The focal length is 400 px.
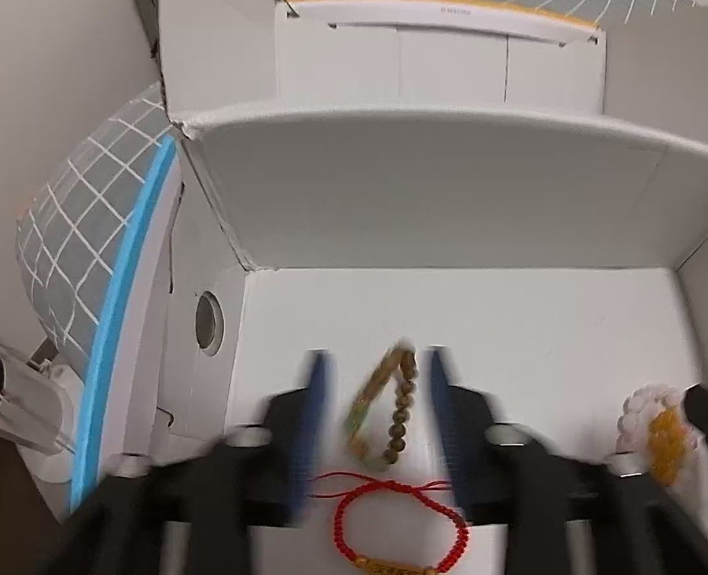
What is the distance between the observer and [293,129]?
0.155 m

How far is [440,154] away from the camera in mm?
166

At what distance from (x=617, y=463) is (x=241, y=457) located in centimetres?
7.9

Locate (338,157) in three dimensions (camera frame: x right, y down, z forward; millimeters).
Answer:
(-7, -57, 169)

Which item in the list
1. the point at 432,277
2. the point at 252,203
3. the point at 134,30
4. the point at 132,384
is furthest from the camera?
the point at 134,30

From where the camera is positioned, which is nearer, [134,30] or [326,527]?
[326,527]

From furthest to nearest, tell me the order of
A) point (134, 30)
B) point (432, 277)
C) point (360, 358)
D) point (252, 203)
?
point (134, 30) → point (432, 277) → point (360, 358) → point (252, 203)

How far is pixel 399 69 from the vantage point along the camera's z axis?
0.330 metres

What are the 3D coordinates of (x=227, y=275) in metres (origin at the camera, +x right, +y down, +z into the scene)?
(-0.072, -0.007, 0.220)

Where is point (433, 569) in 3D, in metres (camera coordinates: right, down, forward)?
(0.038, 0.143, 0.163)

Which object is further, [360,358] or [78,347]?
[78,347]

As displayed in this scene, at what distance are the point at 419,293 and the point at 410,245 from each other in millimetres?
32

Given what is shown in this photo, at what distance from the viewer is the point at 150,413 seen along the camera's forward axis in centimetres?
12.9

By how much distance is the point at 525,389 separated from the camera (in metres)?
0.208

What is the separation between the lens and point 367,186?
0.606ft

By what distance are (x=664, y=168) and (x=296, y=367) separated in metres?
0.231

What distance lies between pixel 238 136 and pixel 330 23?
0.785ft

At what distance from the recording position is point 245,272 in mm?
250

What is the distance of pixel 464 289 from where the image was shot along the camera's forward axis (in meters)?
0.240

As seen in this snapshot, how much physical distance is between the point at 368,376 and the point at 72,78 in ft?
2.541

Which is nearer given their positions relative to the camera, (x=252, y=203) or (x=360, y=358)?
(x=252, y=203)

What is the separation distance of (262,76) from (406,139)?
0.193 meters

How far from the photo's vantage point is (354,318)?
0.235 m
